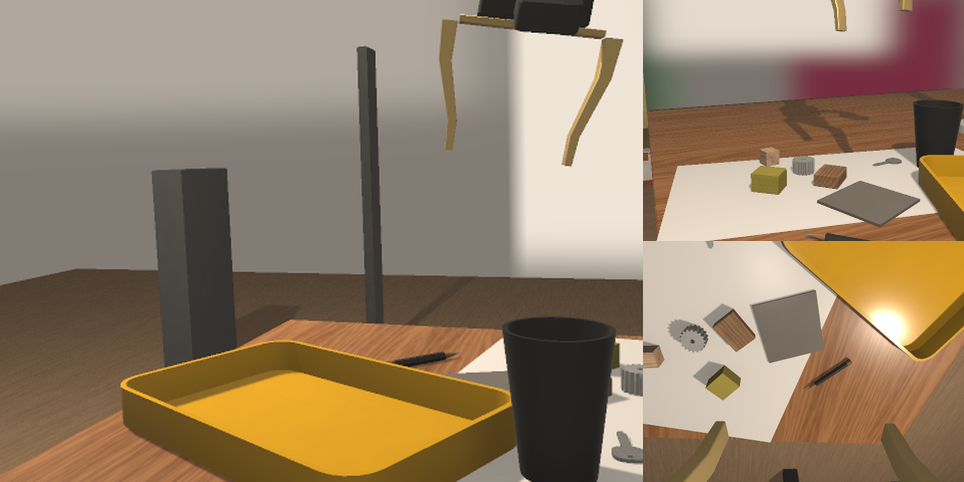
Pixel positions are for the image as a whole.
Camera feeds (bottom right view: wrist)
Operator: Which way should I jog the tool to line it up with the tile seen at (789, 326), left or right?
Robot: Left.
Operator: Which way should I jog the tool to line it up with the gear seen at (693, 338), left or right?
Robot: Left.
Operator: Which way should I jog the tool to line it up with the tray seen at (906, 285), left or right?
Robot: Right.
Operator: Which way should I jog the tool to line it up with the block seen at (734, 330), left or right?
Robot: Left.
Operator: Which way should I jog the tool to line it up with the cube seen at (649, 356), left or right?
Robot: Left.
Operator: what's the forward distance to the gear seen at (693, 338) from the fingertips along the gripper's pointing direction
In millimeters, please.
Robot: 181 mm.
